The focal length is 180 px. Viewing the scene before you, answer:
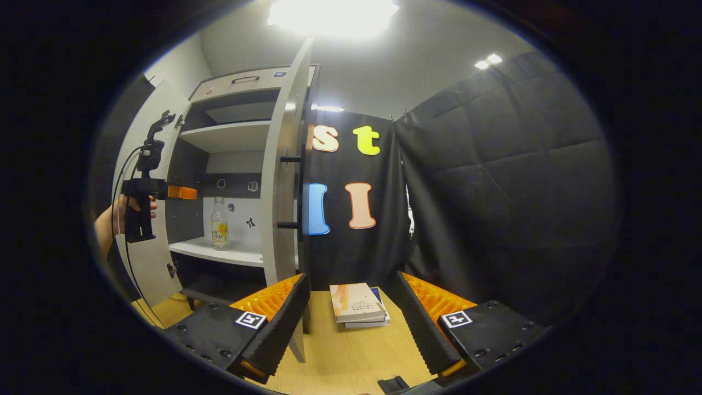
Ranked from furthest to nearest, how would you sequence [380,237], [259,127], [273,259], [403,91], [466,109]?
[403,91] > [380,237] > [466,109] > [259,127] > [273,259]

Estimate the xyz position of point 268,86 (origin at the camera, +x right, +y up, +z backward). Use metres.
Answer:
(-0.300, 0.476, -0.448)

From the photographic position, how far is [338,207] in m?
0.94

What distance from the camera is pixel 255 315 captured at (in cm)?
6.5

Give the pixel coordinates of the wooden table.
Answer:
[340, 356]

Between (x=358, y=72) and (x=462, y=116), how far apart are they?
106.1 centimetres

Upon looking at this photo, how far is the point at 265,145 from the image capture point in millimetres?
658

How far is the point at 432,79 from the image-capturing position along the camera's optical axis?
1166 millimetres

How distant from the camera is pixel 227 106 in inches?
19.56

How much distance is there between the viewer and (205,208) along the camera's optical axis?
2.009ft

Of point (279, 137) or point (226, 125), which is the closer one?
point (279, 137)

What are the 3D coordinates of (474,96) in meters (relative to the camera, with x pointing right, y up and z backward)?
(0.626, 0.603, -0.547)

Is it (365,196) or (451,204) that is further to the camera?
(365,196)

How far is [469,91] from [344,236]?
114.9 cm

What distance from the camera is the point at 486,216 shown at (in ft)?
1.80

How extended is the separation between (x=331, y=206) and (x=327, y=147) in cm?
39.9

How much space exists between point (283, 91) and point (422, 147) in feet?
3.02

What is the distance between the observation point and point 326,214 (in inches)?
35.92
